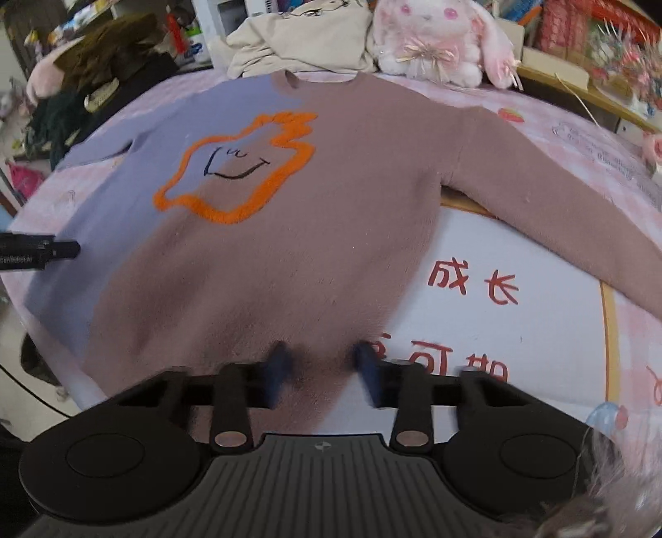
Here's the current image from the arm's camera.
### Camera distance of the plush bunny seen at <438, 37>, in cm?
30.0 centimeters

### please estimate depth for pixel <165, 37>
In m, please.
0.597 meters

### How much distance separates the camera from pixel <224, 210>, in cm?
23.6 centimeters

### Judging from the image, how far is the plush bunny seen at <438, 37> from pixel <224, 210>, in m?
0.361 meters

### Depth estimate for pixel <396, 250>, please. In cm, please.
20.0 centimeters

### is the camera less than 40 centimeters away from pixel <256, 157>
Yes

